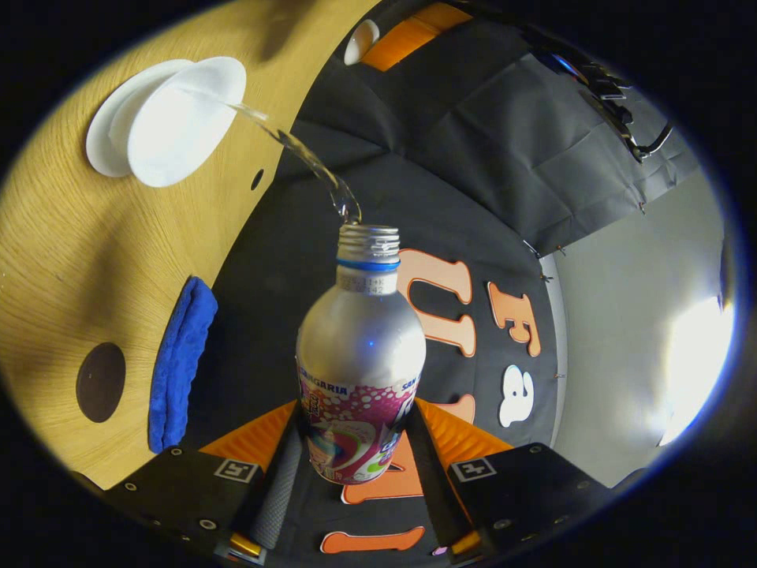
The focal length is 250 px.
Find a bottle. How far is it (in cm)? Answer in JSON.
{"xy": [359, 344], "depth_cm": 9.0}
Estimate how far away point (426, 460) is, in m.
0.08
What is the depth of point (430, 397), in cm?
51.2
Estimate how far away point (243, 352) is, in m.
0.45
